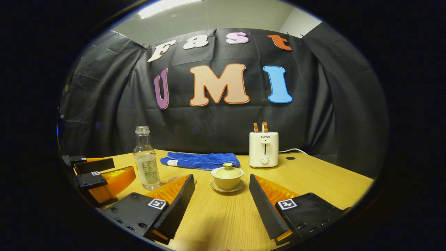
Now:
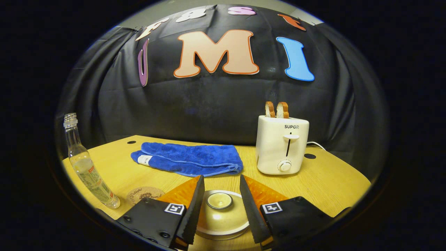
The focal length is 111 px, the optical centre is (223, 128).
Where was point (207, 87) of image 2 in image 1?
[213, 113]
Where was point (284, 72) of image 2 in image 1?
[268, 98]
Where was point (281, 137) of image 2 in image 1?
[260, 143]
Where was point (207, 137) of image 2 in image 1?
[214, 148]
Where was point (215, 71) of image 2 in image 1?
[219, 102]
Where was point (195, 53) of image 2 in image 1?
[204, 86]
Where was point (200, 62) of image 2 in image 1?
[208, 94]
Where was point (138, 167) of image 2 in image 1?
[168, 167]
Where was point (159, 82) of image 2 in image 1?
[176, 107]
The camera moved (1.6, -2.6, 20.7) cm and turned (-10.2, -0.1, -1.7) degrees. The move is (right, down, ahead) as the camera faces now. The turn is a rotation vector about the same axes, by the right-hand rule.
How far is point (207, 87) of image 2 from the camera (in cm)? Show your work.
In image 1: (213, 113)
Lens distortion: too large to triangulate
Depth ≈ 44.6 cm
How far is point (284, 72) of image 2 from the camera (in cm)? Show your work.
In image 1: (268, 98)
Lens distortion: too large to triangulate
Depth ≈ 38.4 cm
